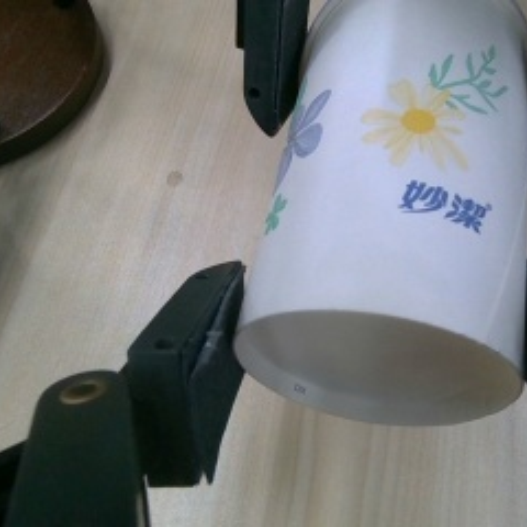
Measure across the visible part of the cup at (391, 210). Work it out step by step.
True size ≈ 4.1 cm
Edge pixels: (272, 205), (525, 216)
Size in pixels = √((525 - 272)² + (216 - 205)²) = 253 px
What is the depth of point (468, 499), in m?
0.155
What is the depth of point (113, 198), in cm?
17.7
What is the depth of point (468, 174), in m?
0.072
